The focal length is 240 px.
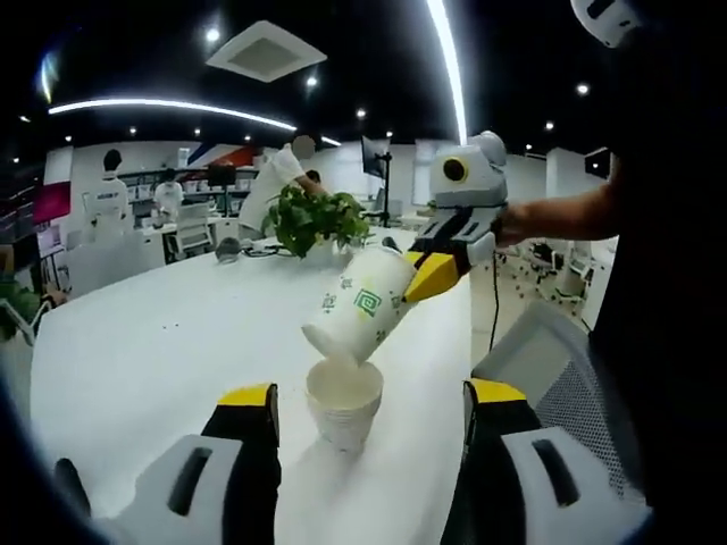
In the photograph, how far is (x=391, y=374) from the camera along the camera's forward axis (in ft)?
1.21

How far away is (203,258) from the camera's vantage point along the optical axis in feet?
3.18

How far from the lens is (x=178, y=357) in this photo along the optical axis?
1.069 feet

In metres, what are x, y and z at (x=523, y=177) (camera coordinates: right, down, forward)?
(3.602, -2.212, 4.476)

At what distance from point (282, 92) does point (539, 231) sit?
14.549 ft

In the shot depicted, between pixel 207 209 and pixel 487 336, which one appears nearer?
pixel 487 336

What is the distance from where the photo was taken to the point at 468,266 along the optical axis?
200 millimetres

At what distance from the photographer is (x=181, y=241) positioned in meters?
2.19

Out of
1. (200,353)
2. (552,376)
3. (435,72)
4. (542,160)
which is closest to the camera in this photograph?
(552,376)

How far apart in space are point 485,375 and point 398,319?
27.0cm

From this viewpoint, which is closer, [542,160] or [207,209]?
[207,209]

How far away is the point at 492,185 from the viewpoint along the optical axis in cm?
20.3

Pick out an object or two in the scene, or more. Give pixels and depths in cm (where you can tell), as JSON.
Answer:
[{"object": "grey mesh chair", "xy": [545, 352]}, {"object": "leafy potted plant", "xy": [318, 218], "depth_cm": 79.5}, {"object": "white table", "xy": [148, 341]}, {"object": "white paper cup", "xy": [344, 400], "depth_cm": 19.0}]

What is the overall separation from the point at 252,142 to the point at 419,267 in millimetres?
6711

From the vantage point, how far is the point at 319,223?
802 mm

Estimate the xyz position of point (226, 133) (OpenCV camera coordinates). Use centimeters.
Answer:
(-343.4, -333.6, 431.4)

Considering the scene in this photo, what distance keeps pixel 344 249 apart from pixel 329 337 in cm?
76.4

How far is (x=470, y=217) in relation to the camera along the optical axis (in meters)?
0.23
